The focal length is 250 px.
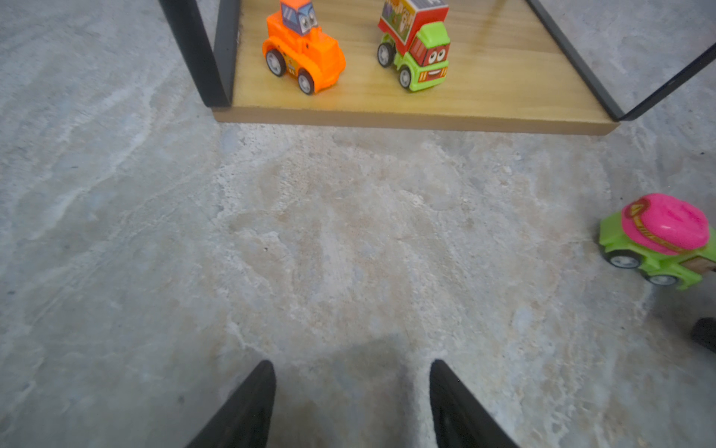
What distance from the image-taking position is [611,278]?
145 mm

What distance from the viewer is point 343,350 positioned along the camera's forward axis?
0.355 ft

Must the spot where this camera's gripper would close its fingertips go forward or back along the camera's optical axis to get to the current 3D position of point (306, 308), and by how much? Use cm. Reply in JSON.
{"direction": "forward", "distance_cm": 1.9}

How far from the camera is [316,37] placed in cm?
13.7

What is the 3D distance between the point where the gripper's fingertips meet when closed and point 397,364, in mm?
26

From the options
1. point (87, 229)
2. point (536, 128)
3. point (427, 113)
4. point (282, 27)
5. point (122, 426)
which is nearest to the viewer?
point (122, 426)

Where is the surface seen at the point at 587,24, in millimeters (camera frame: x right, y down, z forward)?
(264, -214, 282)

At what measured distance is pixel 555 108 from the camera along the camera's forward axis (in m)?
0.187

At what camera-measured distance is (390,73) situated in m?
0.173

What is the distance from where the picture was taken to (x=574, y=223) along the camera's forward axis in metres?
0.158

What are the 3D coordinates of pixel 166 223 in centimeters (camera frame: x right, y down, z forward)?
(-8.8, -0.3, 11.9)

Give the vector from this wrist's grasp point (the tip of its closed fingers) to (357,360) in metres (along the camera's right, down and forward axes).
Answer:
(0.003, 0.002, 0.014)

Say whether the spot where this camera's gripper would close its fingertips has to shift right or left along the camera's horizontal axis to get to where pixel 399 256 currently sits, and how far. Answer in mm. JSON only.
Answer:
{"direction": "right", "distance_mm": 25}

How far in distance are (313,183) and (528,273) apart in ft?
0.419

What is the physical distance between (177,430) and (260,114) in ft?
0.466

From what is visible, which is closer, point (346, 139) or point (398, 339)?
point (398, 339)

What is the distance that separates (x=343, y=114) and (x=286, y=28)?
0.051 meters

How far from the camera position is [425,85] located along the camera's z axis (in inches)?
6.47

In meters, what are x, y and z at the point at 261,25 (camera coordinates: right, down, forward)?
(-0.063, -0.132, 0.174)

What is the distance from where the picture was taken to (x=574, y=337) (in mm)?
127

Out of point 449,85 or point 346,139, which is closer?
point 346,139

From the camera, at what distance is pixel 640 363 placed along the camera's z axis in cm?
12.7

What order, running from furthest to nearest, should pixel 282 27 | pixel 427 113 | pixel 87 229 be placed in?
pixel 427 113
pixel 282 27
pixel 87 229

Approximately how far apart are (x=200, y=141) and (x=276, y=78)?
0.189 feet

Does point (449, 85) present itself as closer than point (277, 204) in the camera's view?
No

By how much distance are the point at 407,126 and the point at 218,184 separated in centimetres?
12.0

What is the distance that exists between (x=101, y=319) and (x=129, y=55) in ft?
0.503
